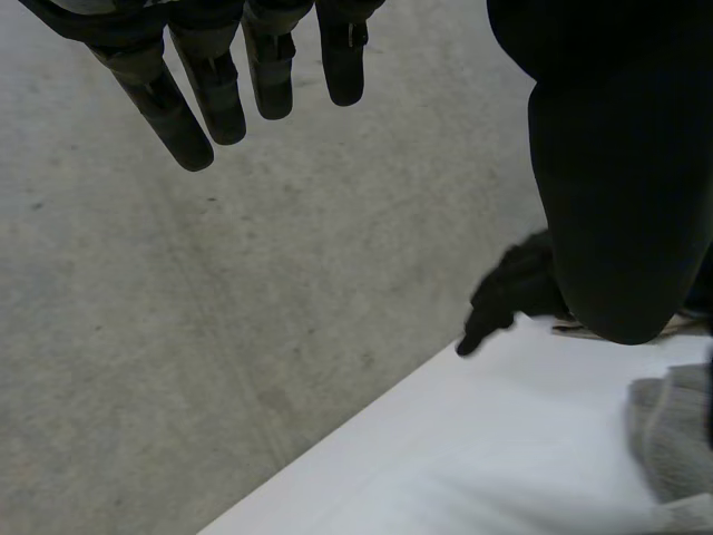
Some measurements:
### In this image, is the towel located at x=668, y=429 over 90 centimeters away from the camera? Yes or no?
No

### So how far away from us is the spot at x=534, y=401 in this picture in centimeters?
The spot at x=534, y=401 sits about 56.5 centimeters away.

### Quick one: depth of the spot at x=668, y=501 in centimeters?
I'd estimate 35.2 centimeters.

### Tell me which of the spot at x=210, y=443 and the spot at x=64, y=408 sits nearer to the lens.
That would be the spot at x=64, y=408.

### Range to the spot at x=169, y=387 in centimeters?
Its depth is about 61.0 centimeters.

### I'd like the distance from the camera to the spot at x=173, y=515. [centimeters]
The camera is 59.7 centimeters from the spot at x=173, y=515.

### Tell me the distance from the viewpoint to the spot at x=213, y=356. [centimeters]
It's 64.5 centimeters away.

### I'd like to know the distance between the spot at x=534, y=401 and the towel located at x=668, y=429. [centimeters]
17.9 centimeters

